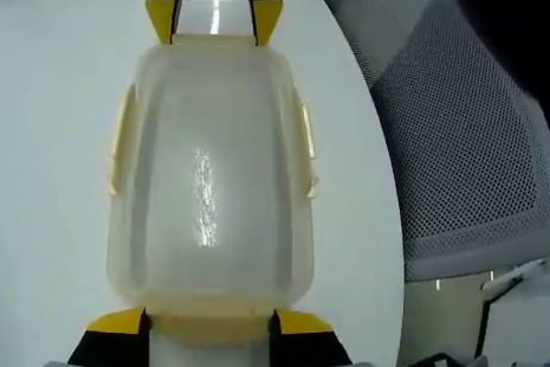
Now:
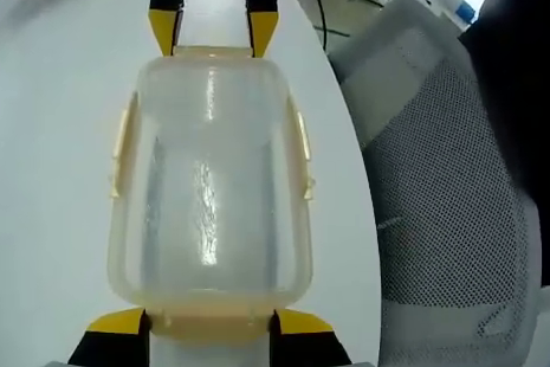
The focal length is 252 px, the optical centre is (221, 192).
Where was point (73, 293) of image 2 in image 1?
[63, 162]
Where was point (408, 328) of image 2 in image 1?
[428, 218]
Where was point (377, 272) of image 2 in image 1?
[384, 154]
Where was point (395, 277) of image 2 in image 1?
[404, 167]
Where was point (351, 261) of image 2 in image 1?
[355, 136]
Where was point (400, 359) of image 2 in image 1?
[425, 256]
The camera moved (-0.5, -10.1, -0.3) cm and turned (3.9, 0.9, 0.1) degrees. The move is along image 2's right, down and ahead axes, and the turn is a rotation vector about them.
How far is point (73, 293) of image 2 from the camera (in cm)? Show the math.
Match in image 1: (63, 162)
Lens distortion: too large to triangulate
Estimated depth ≈ 18.0 cm
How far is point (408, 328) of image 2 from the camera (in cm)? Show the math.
Match in image 1: (428, 218)
Lens distortion: too large to triangulate
Estimated depth ≈ 16.8 cm
